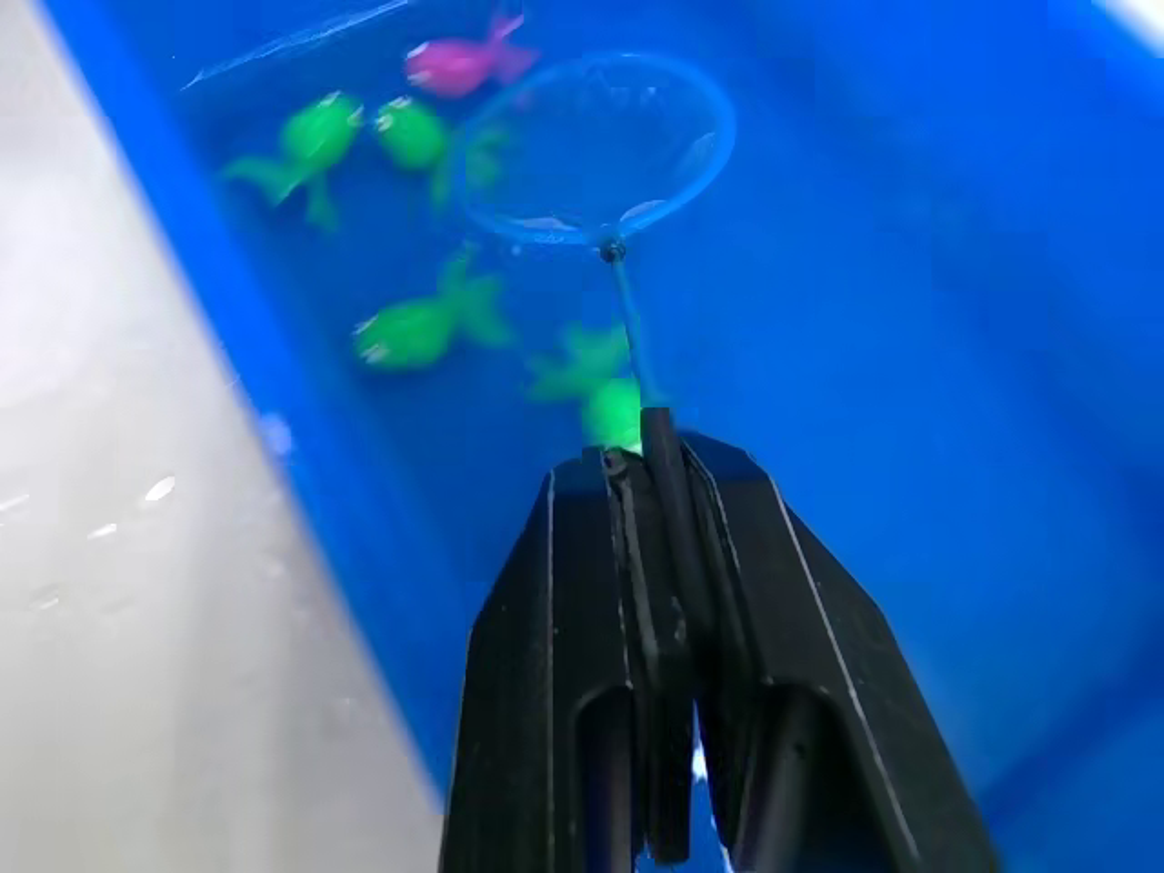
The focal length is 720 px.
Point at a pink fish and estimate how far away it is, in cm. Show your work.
Position in the image: (450, 68)
Endpoints: (413, 83), (512, 45)
Apparent span = sqrt((512 - 413)^2 + (83 - 45)^2) = 106 px
Physical span ≈ 3.0 cm
Depth = focal length * physical span / apparent span = 720 * 3.0 / 106 = 20.4 cm
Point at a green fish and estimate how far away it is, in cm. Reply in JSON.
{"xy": [317, 137], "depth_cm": 18.6}
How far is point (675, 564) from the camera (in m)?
0.067
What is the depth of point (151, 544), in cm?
18.7
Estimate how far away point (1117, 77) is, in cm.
14.5
